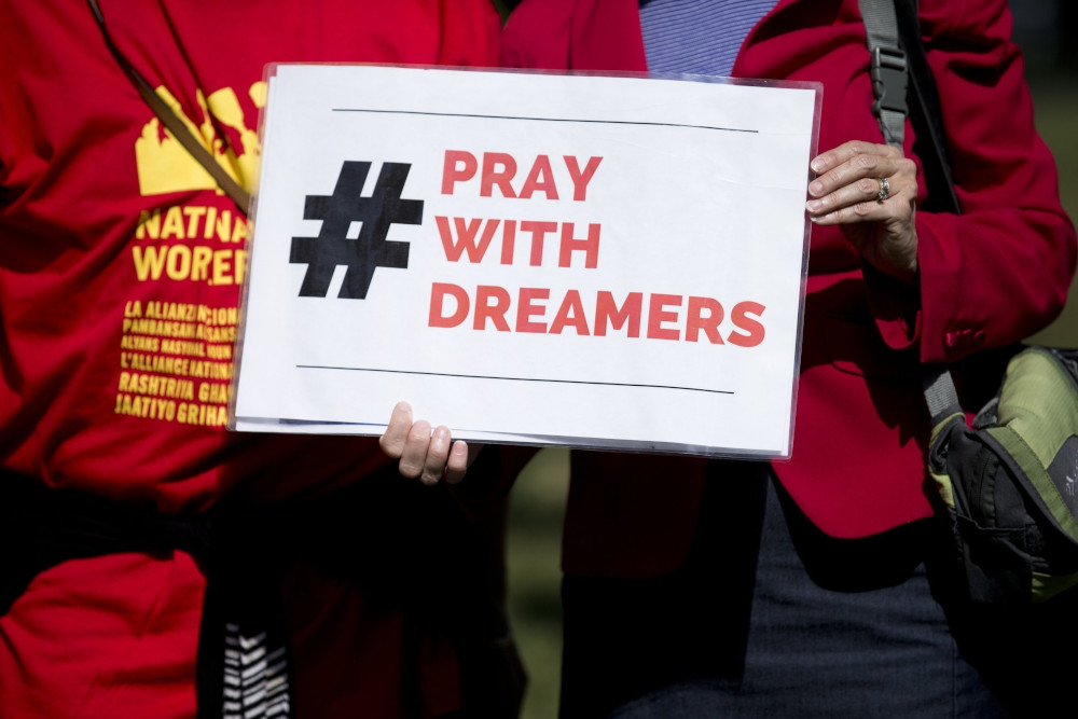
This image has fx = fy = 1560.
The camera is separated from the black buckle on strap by 1.3 meters.
